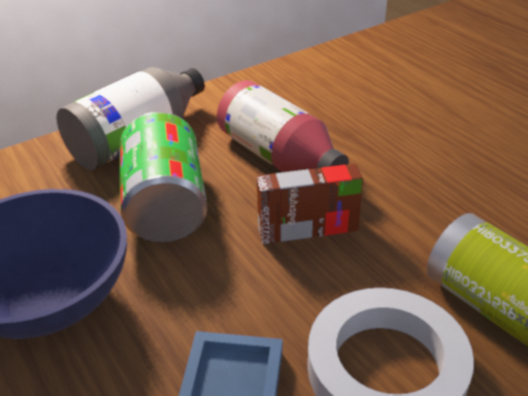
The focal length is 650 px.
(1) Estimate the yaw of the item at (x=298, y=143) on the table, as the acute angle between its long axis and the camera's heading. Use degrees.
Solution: 39
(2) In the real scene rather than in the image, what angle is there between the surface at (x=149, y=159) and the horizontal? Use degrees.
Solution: 12
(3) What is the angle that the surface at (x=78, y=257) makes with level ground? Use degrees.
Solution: 43
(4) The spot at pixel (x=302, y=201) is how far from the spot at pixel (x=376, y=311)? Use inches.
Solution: 5
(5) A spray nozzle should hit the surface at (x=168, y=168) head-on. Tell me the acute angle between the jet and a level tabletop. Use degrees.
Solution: 77
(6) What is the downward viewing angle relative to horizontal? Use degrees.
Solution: 39
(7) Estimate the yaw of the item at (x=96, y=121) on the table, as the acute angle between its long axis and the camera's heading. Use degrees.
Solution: 44
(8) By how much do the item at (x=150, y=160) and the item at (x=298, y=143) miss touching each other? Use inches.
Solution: 2
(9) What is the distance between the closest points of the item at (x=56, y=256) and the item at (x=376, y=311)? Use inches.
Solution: 6
